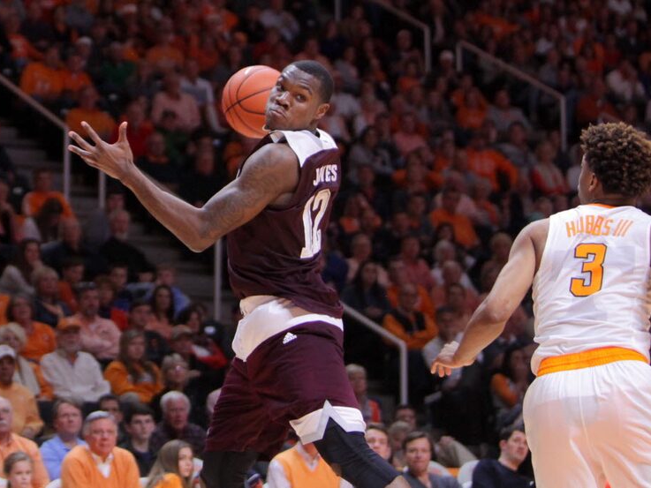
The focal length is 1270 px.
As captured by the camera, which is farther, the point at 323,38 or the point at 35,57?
the point at 323,38

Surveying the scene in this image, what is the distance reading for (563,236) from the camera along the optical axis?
15.0ft

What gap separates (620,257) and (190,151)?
8880mm

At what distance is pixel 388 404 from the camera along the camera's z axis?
38.0 ft

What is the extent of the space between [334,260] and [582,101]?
20.4ft

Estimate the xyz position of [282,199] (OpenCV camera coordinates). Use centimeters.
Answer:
(-17, -17, 497)

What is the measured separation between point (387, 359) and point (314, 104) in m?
6.79

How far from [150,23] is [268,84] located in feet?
28.7

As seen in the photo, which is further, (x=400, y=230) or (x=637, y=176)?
(x=400, y=230)

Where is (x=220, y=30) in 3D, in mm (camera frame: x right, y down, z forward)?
(-1230, -2501, 14906)

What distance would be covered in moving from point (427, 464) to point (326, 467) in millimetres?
721

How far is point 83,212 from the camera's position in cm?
1270

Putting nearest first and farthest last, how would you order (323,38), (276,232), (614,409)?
(614,409) < (276,232) < (323,38)

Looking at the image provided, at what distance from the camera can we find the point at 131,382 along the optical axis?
33.4ft

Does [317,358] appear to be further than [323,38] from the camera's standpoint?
No

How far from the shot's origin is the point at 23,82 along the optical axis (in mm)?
13108

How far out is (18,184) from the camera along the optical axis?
11.9 metres

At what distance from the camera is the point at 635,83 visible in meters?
17.8

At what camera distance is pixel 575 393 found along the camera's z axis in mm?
4305

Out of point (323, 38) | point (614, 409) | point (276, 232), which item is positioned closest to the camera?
point (614, 409)

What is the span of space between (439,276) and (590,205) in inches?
326

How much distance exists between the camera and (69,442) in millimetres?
9023

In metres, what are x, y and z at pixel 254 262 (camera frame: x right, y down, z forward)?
(-0.28, 0.07, 5.04)
